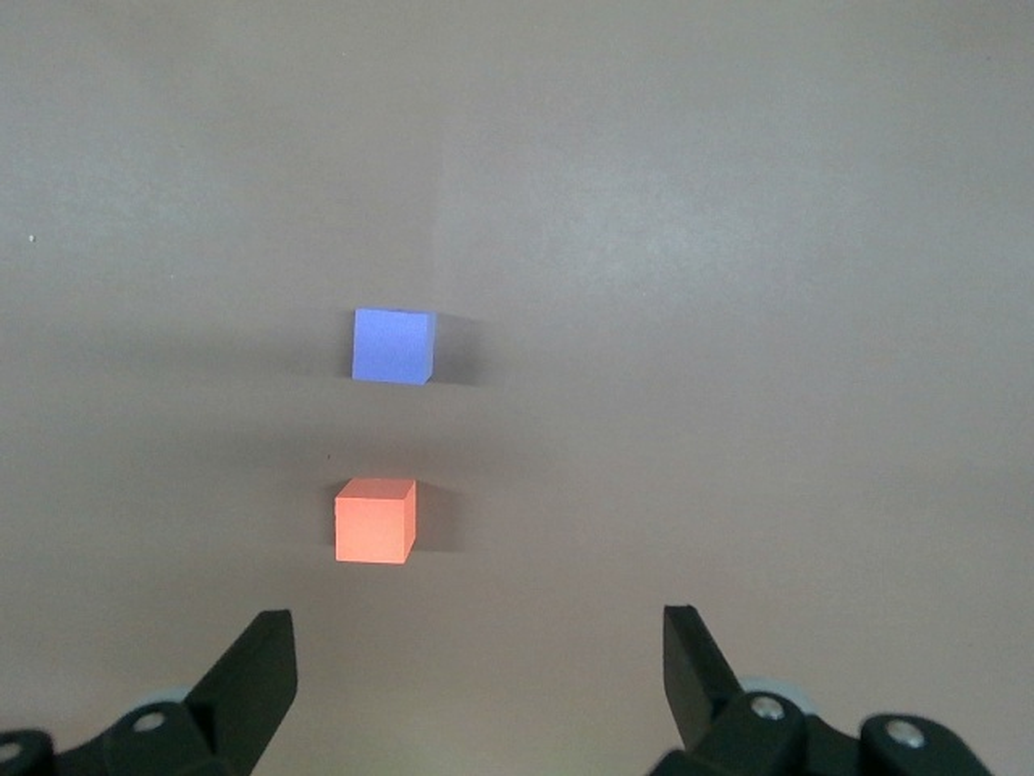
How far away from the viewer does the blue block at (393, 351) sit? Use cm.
52.7

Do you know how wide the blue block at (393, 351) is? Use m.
0.066

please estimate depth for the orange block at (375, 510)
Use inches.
21.9

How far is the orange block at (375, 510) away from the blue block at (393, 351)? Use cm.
14.3

